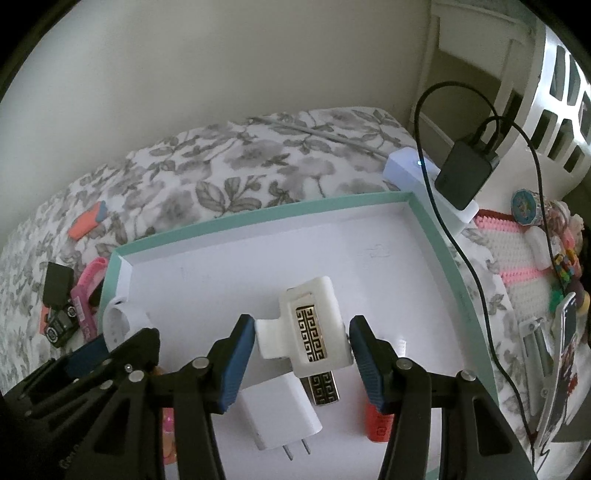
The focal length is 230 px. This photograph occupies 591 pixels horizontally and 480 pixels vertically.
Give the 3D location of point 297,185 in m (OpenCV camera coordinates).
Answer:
(-0.002, -0.079, 0.232)

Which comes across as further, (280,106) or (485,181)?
(280,106)

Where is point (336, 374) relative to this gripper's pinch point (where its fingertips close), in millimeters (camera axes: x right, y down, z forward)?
(25, 43, 14)

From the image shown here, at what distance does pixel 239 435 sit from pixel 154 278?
15.2 cm

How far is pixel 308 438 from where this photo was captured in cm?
12.1

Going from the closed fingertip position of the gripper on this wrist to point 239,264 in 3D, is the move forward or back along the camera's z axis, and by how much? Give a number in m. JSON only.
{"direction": "forward", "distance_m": 0.057}

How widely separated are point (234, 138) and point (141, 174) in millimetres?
155

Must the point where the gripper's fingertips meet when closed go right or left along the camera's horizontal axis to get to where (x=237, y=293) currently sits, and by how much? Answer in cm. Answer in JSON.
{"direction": "left", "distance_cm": 5.0}

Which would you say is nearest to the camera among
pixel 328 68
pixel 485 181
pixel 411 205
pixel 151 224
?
pixel 485 181

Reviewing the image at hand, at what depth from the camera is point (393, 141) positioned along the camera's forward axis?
0.939 ft

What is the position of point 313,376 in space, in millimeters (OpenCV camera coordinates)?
(9, 70, 125)

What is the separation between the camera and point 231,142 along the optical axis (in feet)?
0.932

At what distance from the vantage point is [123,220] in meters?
0.220

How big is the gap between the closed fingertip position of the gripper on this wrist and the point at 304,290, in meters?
0.020

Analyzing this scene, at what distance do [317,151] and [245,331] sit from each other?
241 mm

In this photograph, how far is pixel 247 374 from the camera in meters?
0.144

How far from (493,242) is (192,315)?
0.341m

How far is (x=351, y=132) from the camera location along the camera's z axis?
29.5cm

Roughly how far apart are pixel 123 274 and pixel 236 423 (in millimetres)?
169

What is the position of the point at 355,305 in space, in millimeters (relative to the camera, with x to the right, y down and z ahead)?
(43, 34, 168)

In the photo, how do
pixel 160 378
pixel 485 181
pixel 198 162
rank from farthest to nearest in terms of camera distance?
pixel 198 162
pixel 485 181
pixel 160 378

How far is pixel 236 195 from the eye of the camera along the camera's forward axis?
227mm

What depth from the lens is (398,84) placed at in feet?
1.068

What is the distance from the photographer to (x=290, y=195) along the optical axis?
0.741ft

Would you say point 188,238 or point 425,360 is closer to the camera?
point 425,360

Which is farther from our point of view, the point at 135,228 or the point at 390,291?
the point at 135,228

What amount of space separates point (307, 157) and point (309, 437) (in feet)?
0.930
